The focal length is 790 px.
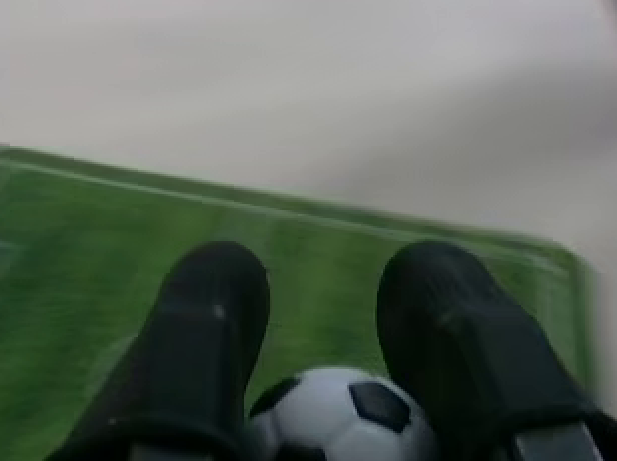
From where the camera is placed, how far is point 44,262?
9.72 inches

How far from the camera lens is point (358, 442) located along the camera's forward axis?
0.074m

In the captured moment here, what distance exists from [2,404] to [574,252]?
0.179 meters

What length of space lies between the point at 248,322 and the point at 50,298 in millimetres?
165

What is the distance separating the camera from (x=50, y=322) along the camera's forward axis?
8.81 inches

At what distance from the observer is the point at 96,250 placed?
0.253 metres

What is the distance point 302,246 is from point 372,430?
183 mm

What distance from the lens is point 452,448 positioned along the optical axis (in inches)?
2.86

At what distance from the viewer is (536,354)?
0.241 feet

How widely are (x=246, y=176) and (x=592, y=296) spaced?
0.415 feet

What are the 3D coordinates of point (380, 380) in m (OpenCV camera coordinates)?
(0.007, 0.015, 0.082)

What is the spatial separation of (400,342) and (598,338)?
153 mm

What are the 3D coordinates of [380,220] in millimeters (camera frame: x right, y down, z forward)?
(24, -3, 270)

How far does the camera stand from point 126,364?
72mm

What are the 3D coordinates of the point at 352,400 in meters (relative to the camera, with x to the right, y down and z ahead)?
(0.004, 0.017, 0.078)

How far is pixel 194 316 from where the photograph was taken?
0.251 feet

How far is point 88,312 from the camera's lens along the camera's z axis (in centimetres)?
22.8
